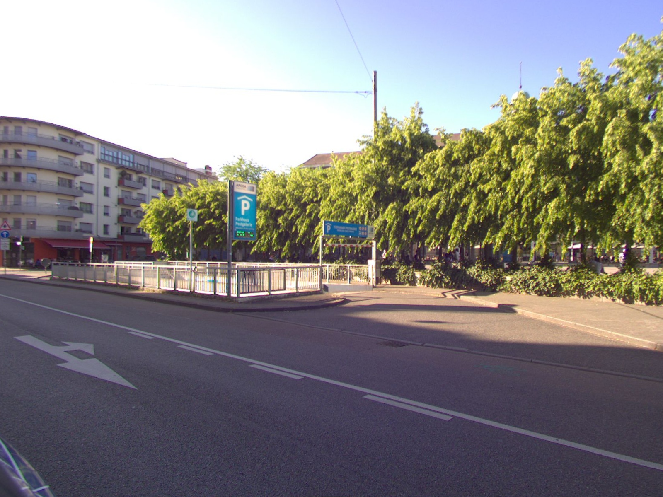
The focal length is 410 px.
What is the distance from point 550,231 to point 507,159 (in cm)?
299

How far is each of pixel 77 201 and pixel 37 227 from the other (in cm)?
659

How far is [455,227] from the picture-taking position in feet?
52.7

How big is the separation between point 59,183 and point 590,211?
6202 cm

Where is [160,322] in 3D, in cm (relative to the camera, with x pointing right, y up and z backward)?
(-418, -174, -1014)

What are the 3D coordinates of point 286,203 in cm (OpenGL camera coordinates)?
(-288, 284, -2708)

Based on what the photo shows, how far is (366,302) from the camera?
14.4 meters

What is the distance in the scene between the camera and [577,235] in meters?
13.2

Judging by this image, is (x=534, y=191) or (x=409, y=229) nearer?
(x=534, y=191)

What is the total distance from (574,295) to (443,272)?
5284mm

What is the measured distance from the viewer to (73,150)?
55.6m

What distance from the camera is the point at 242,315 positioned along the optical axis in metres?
11.6

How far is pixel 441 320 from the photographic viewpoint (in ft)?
33.7

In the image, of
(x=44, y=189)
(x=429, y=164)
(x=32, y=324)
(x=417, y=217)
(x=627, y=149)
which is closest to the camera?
(x=32, y=324)

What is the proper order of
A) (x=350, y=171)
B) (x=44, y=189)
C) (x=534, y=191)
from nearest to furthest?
(x=534, y=191) → (x=350, y=171) → (x=44, y=189)

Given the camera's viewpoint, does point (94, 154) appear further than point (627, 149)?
Yes

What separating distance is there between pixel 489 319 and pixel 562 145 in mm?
6583

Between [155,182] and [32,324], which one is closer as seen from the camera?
[32,324]

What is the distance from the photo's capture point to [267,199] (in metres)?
28.7

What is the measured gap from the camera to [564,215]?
40.2 feet

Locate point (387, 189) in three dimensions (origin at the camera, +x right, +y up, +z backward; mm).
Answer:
(2720, 2819, -20093)

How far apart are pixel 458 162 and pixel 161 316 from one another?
510 inches

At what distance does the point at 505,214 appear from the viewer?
14896 millimetres
